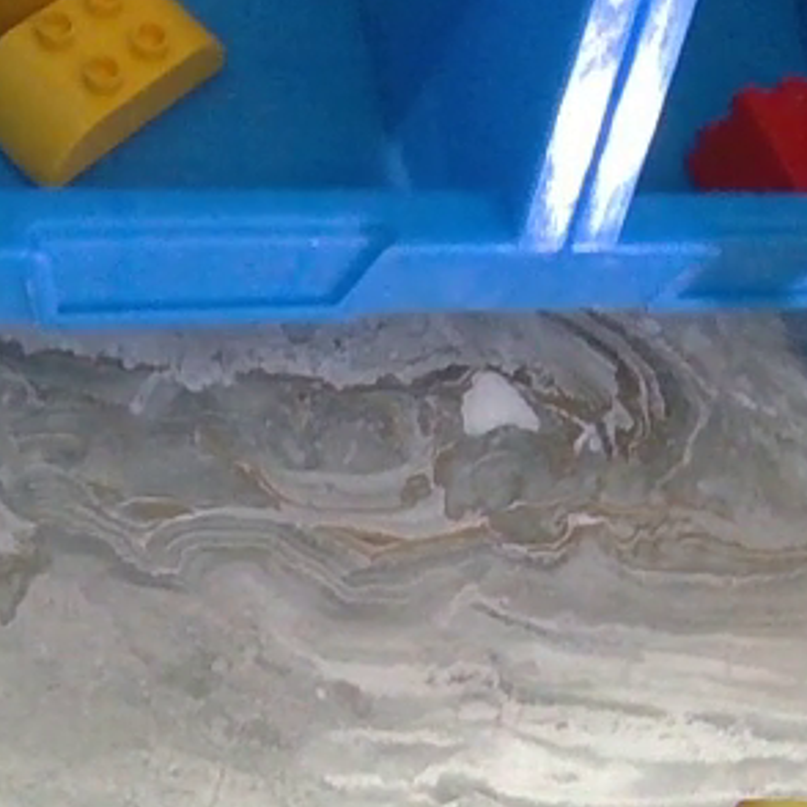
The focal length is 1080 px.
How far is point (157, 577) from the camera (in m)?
0.25
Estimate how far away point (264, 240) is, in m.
0.22
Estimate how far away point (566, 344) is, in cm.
29.6
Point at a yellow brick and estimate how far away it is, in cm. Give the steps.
Pixel: (116, 50)
Edges: (43, 11), (133, 132)
Size in pixels = sqrt((133 - 43)^2 + (132 - 11)^2) = 151 px
Real size ≈ 3.5 cm
Depth = focal length * real size / size in pixels = 1080 * 3.5 / 151 = 25.0 cm
